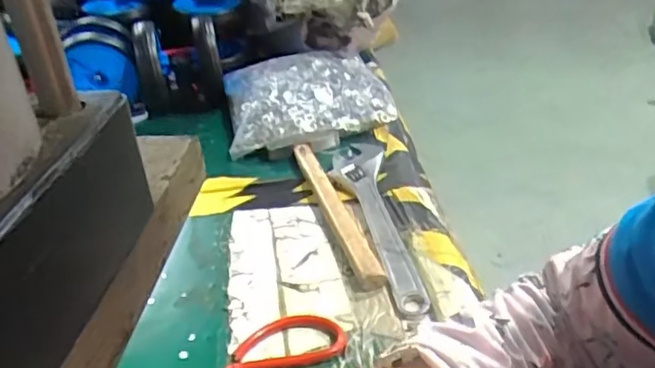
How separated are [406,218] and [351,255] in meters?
0.092

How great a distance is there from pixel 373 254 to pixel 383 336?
0.325ft

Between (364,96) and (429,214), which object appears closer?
(429,214)

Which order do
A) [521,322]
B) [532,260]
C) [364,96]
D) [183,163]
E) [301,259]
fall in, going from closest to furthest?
[183,163], [521,322], [301,259], [364,96], [532,260]

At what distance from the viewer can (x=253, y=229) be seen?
665mm

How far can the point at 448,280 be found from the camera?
545mm

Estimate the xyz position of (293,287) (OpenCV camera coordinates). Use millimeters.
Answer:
(-33, 100, 578)

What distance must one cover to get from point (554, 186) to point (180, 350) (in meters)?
1.569

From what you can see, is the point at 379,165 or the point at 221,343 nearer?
the point at 221,343

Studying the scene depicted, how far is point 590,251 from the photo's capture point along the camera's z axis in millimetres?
358

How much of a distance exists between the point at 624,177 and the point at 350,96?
1299 mm

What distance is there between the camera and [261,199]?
2.339 ft

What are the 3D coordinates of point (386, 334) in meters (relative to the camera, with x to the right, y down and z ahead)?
(0.051, 0.131, 0.520)

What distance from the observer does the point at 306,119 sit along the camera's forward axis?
0.810m

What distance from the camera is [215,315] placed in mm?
550

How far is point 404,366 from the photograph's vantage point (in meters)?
0.340

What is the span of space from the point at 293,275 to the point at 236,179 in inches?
7.78

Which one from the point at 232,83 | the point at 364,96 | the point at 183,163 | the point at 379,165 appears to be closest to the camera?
the point at 183,163

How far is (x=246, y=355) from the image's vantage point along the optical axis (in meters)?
0.501

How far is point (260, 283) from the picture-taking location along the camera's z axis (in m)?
0.588

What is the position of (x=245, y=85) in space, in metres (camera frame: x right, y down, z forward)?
(-0.125, -0.150, 0.910)

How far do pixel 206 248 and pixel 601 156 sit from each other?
1633 mm
